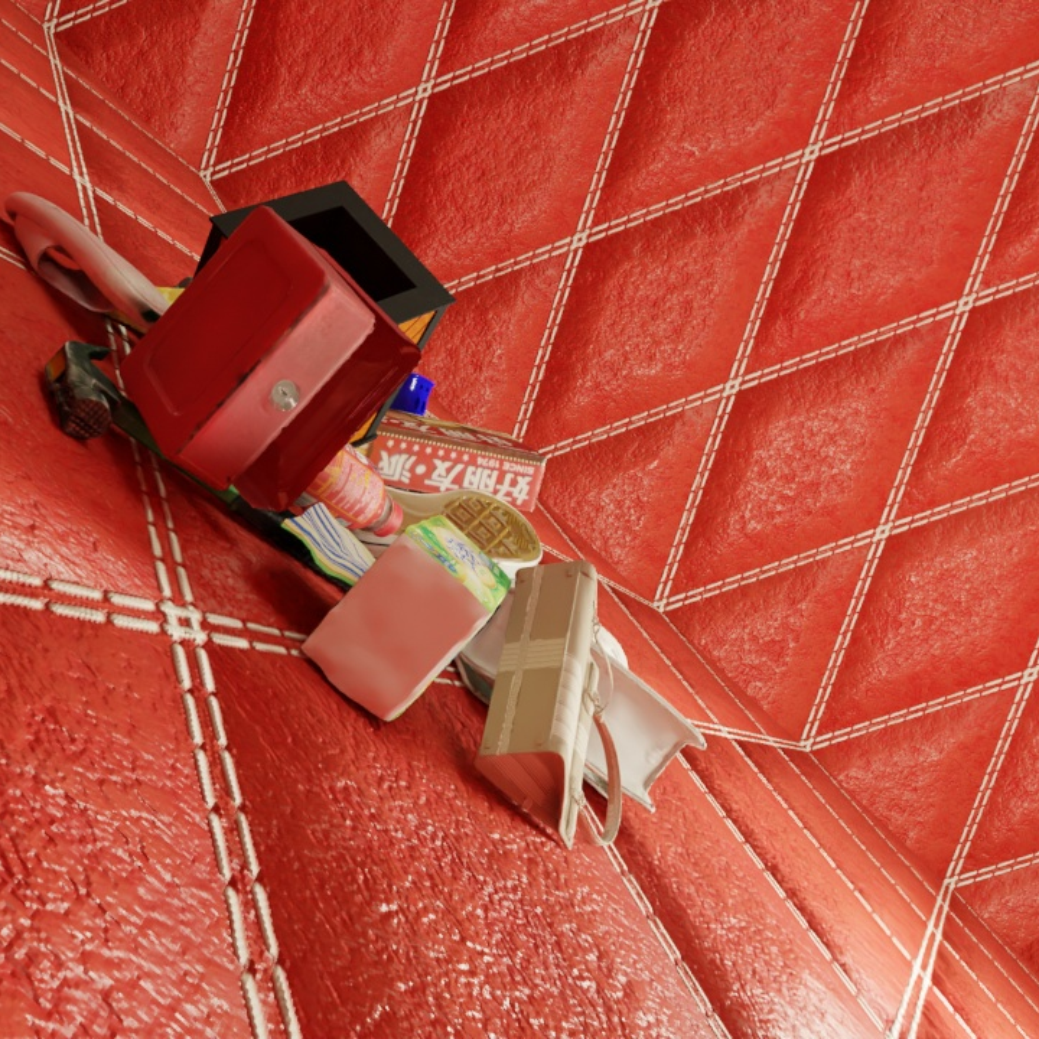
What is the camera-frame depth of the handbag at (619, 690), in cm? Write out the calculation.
Edge pixels: (489, 620), (672, 762)
True size across the line of sight ≈ 19.6 cm
Size in pixels = sqrt((672 - 489)^2 + (762 - 620)^2) = 232 px
Focal length ≈ 1320 px
Distance = focal length * true size / size in pixels = 1320 * 19.6 / 232 = 111.5 cm
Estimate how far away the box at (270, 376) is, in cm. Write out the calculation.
Edge pixels: (344, 268), (174, 463)
True size across the line of sight ≈ 16.9 cm
Size in pixels = sqrt((344 - 174)^2 + (463 - 268)^2) = 259 px
Distance = focal length * true size / size in pixels = 1320 * 16.9 / 259 = 86.1 cm
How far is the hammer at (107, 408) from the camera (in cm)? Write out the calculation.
Edge pixels: (48, 359), (355, 584)
True size across the line of sight ≈ 27.3 cm
Size in pixels = sqrt((355 - 48)^2 + (584 - 359)^2) = 381 px
Distance = focal length * true size / size in pixels = 1320 * 27.3 / 381 = 94.6 cm
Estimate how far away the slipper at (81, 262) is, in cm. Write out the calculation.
Edge pixels: (4, 204), (162, 314)
True size across the line of sight ≈ 16.1 cm
Size in pixels = sqrt((162 - 4)^2 + (314 - 204)^2) = 193 px
Distance = focal length * true size / size in pixels = 1320 * 16.1 / 193 = 110.1 cm
